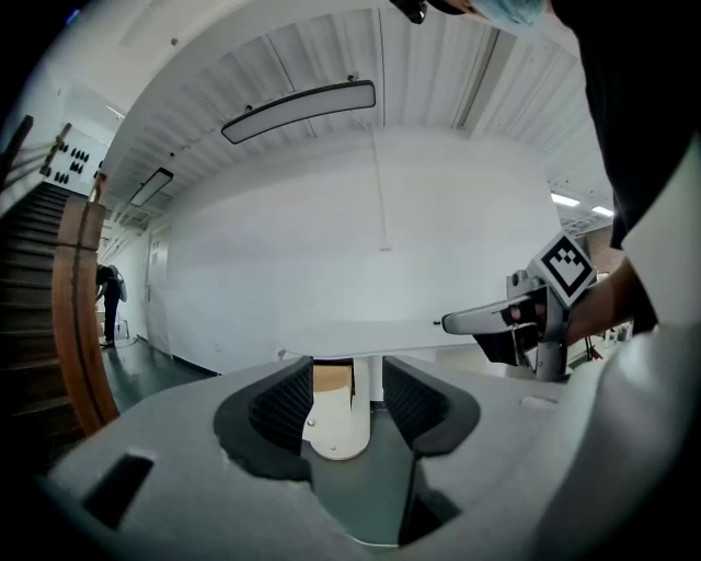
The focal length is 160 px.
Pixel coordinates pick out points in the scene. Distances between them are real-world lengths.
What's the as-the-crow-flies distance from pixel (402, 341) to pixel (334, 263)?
About 0.80 meters
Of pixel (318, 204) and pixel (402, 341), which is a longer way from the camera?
Pixel (318, 204)
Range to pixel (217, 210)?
About 1.57 meters
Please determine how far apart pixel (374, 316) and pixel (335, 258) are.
About 0.55 meters
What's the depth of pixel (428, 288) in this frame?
About 1.19 meters
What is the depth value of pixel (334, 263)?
About 1.31 meters
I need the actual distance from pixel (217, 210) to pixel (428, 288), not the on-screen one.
About 2.37 meters
